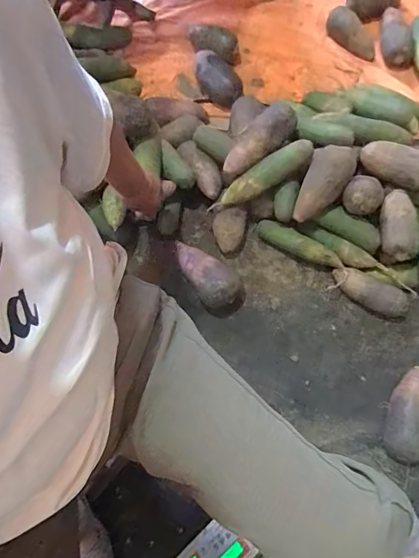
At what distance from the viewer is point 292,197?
0.819 meters

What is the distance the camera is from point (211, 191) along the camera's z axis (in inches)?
33.63

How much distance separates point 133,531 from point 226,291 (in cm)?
45.9

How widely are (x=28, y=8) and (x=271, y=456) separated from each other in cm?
39.5

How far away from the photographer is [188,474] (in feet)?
1.359

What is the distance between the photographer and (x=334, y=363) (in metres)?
0.821

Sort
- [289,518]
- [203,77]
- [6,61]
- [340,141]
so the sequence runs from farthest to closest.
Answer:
[203,77] > [340,141] > [289,518] > [6,61]

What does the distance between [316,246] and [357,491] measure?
0.548 m

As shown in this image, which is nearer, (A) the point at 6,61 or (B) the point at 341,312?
(A) the point at 6,61

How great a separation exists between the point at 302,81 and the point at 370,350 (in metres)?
0.677

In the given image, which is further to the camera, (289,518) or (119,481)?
(119,481)

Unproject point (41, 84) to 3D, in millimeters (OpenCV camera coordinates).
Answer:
(-105, -121, 253)

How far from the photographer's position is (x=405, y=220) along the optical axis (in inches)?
31.52

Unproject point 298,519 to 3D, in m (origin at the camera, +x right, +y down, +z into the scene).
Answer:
(0.079, 0.215, 0.362)

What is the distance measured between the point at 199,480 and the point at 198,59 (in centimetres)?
94.8

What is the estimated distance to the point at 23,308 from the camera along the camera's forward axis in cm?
26.7

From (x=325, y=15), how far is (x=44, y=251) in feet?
3.733

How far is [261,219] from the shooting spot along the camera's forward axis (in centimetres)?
88.9

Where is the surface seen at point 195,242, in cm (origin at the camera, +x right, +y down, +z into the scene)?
(-3.0, -8.0, 89.5)

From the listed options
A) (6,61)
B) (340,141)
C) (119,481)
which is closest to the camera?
(6,61)

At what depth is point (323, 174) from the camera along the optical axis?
2.554 feet

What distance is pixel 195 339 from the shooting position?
1.543ft
